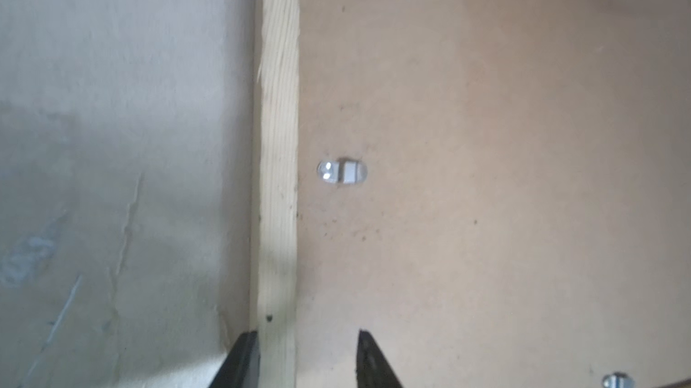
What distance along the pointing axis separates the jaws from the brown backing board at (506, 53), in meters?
0.118 m
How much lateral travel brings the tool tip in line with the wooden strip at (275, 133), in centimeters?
left 1.2 cm
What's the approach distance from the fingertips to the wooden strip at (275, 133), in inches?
2.3 in
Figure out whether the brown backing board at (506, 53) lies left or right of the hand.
right
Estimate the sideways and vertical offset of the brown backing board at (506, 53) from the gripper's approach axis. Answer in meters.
right 0.114 m, up 0.068 m
